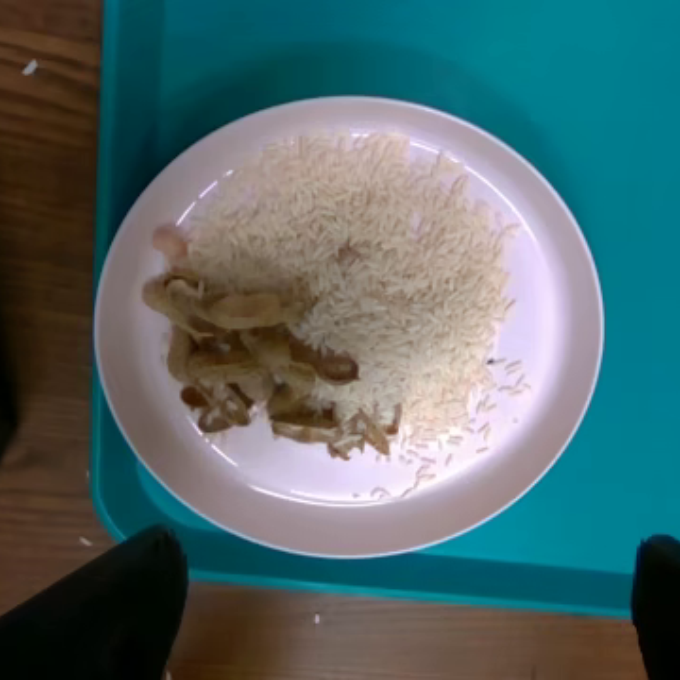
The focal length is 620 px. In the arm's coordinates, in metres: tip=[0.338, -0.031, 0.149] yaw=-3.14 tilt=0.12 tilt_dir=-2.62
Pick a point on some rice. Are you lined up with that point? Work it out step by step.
Rice: pixel (344, 225)
Spot straight below the gripper: (369, 290)
Gap right in the picture ~ -0.008 m
Gap up in the picture ~ 0.023 m
Picture right, in the arm's axes = (cos(yaw), sin(yaw)) = (cos(-3.14), sin(-3.14)) = (-1.000, -0.002)
Picture up, in the arm's axes = (-sin(yaw), cos(yaw)) = (0.002, -1.000)
Move = gap right * picture right + gap up * picture up = -0.008 * (-1.000, -0.002) + 0.023 * (0.002, -1.000) = (0.008, -0.023) m
Target = tip + move = (0.338, -0.031) + (0.008, -0.023) = (0.346, -0.054) m
Length of the move = sqrt(0.008**2 + (-0.023)**2) = 0.024 m
Lined up (within 0.02 m)? 0.024 >= 0.02, so no
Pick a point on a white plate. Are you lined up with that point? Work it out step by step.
White plate: pixel (310, 503)
Spot straight below the gripper: (369, 290)
Gap right in the picture ~ -0.026 m
Gap up in the picture ~ -0.099 m
Picture right, in the arm's axes = (cos(yaw), sin(yaw)) = (cos(-3.14), sin(-3.14)) = (-1.000, -0.002)
Picture up, in the arm's axes = (-sin(yaw), cos(yaw)) = (0.002, -1.000)
Move = gap right * picture right + gap up * picture up = -0.026 * (-1.000, -0.002) + (-0.099) * (0.002, -1.000) = (0.026, 0.099) m
Target = tip + move = (0.338, -0.031) + (0.026, 0.099) = (0.364, 0.068) m
Length of the move = sqrt(0.026**2 + 0.099**2) = 0.102 m
Lined up (within 0.02 m)? 0.102 >= 0.02, so no
